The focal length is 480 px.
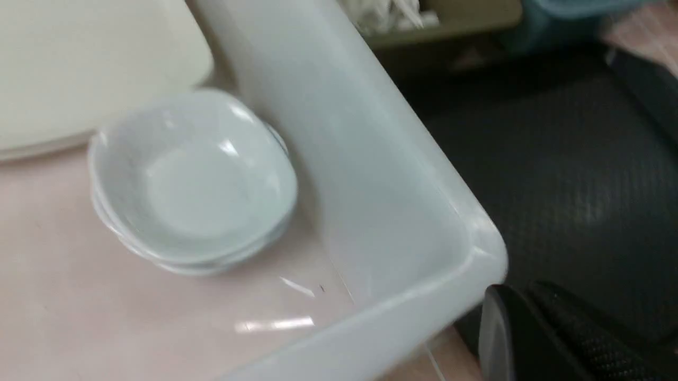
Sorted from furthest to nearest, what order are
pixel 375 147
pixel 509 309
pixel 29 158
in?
pixel 29 158, pixel 375 147, pixel 509 309

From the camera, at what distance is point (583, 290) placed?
41.1 cm

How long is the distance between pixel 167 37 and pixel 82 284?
232 millimetres

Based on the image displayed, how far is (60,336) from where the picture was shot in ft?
1.00

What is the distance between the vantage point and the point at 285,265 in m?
0.36

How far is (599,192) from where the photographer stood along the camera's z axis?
18.84 inches

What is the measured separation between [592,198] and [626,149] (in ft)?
0.31

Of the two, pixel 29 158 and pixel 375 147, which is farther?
pixel 29 158

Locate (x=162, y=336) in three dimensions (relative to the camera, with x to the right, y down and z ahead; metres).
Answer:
(-0.118, 0.093, 0.317)

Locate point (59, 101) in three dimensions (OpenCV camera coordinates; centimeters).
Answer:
(-22.4, -7.5, 38.2)

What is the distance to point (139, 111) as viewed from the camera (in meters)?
0.35

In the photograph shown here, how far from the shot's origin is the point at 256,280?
351 mm

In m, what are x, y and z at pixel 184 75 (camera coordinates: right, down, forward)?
(-0.136, -0.104, 0.415)

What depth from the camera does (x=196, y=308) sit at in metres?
0.33

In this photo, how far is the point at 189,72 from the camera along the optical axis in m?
0.42

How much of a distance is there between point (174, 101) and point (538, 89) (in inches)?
15.39

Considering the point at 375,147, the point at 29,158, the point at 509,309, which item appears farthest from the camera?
the point at 29,158

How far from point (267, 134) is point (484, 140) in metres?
0.23

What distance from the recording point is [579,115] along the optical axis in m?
0.53

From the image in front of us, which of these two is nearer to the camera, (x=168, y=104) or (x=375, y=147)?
(x=375, y=147)

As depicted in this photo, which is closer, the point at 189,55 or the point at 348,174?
the point at 348,174

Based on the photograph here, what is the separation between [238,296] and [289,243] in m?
0.06

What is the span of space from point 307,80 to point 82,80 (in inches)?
7.77
